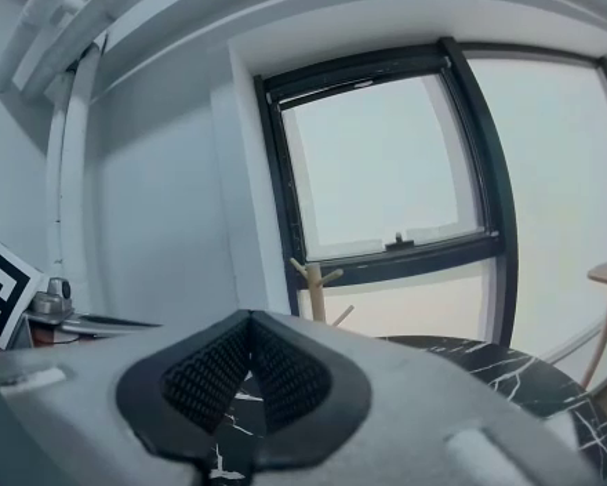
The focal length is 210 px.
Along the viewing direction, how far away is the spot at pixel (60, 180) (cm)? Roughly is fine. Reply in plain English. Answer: The spot at pixel (60, 180) appears at a camera distance of 41 cm.
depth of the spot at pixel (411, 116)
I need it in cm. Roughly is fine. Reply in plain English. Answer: In camera coordinates, the spot at pixel (411, 116) has a depth of 80 cm.
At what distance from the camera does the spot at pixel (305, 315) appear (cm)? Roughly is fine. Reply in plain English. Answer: The spot at pixel (305, 315) sits 91 cm from the camera.
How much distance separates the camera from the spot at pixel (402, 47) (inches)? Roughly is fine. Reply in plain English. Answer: The camera is separated from the spot at pixel (402, 47) by 27 in.
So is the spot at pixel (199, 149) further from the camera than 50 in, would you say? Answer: No
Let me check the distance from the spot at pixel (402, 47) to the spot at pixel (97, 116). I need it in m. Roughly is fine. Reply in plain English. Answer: Taking depth into account, the spot at pixel (402, 47) and the spot at pixel (97, 116) are 1.54 m apart.
